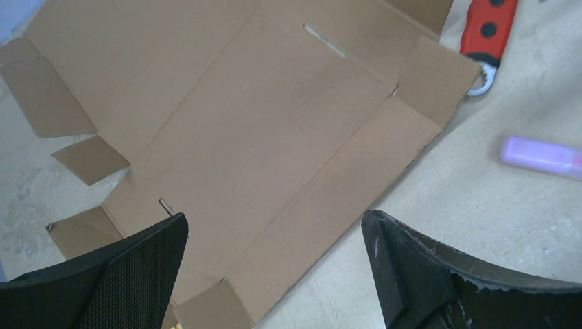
Query: Give me the side offset to the red-handled wrench at (x=491, y=27), measured from the fingertips.
Result: 0.176 m to the right
Query: is the purple marker at (x=528, y=153) on the gripper's right side
Result: Yes
Query: Need to know: does aligning with the box at (x=270, y=103) require a leftward move of the jaws?
Result: Yes
Query: Given the gripper's current pointing direction, how far ahead of the fingertips is the purple marker at (x=528, y=153)?
Result: 0.080 m
Query: Determine if the end effector, advanced 0.13 m along its pointing direction, would still be short of the box at (x=270, y=103).
Result: Yes
